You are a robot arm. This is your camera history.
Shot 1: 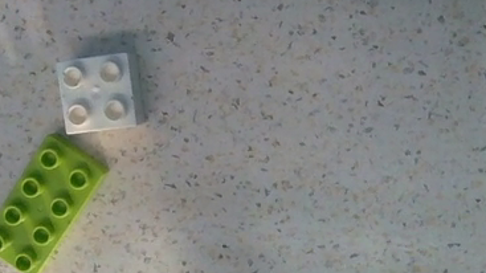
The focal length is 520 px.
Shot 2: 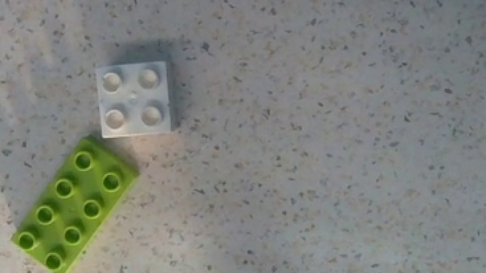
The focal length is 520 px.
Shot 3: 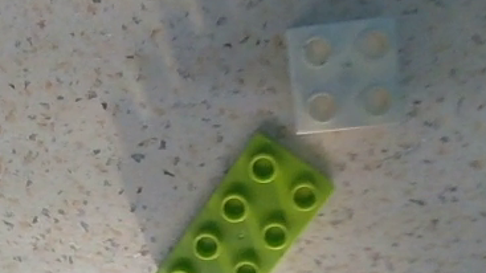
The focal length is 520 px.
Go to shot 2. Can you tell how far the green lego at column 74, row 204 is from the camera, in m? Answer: 0.244 m.
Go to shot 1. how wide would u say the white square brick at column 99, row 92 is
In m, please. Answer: Probably around 0.032 m.
